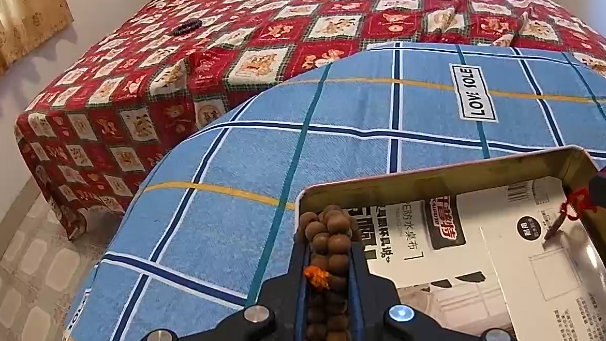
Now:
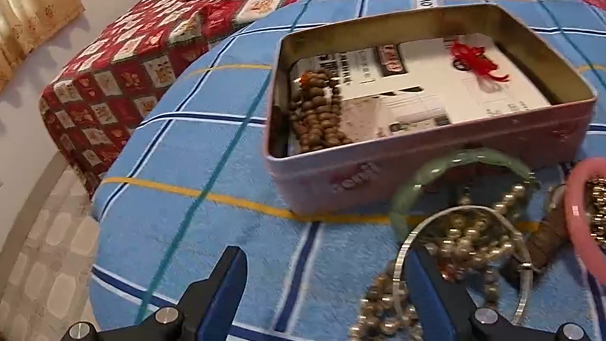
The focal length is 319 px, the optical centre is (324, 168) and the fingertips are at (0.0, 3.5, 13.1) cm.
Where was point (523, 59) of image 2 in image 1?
[596, 222]
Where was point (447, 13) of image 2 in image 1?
[524, 162]
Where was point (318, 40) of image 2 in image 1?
[354, 189]
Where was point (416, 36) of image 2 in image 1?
[478, 186]
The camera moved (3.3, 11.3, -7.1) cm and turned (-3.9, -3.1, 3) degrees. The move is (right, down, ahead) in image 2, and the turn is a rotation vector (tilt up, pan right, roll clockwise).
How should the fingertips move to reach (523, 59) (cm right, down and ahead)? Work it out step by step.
Same point in image 1: (596, 222)
Lens distortion: too large to triangulate
Depth ≈ 21.9 cm
Right of the camera ≈ 16.8 cm
Down from the camera ≈ -9.2 cm
Offset = (right, down, depth) - fingertips = (16.8, -9.2, 21.9) - (0.0, 3.5, 13.1) = (16.8, -12.7, 8.8) cm
Between the fingers? no
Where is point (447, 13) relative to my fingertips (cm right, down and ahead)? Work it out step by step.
Same point in image 1: (524, 162)
Lens distortion: too large to triangulate
Depth ≈ 24.4 cm
Right of the camera ≈ 11.0 cm
Down from the camera ≈ -13.8 cm
Offset = (right, down, depth) - fingertips = (11.0, -13.8, 24.4) - (0.0, 3.5, 13.1) = (11.0, -17.3, 11.3) cm
Between the fingers? no
